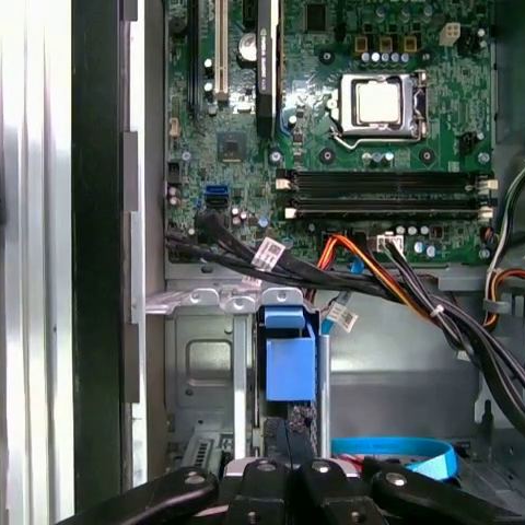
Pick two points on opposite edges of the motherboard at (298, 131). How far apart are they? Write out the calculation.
Real size ≈ 24.3 cm
Edge pixels: (167, 131), (491, 131)
Size in pixels = 491 - 167 = 324 px
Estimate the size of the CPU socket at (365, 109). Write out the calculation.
Real size ≈ 7.2 cm
Edge pixels: (331, 111), (426, 107)
Size in pixels = √((426 - 331)² + (111 - 107)²) = 95 px
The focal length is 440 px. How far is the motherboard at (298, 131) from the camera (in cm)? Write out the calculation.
Distance from the camera = focal length × real size / size in pixels = 440 × 24.3 / 324 = 33.0 cm
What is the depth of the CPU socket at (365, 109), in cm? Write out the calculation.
Distance from the camera = focal length × real size / size in pixels = 440 × 7.2 / 95 = 33.3 cm
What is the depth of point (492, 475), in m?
0.307
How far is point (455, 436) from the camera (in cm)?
34.4
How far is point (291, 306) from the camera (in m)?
0.185
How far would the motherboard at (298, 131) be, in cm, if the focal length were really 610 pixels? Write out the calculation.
Distance from the camera = focal length × real size / size in pixels = 610 × 24.3 / 324 = 45.8 cm
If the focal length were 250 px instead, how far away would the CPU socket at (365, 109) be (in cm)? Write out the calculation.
Distance from the camera = focal length × real size / size in pixels = 250 × 7.2 / 95 = 18.9 cm
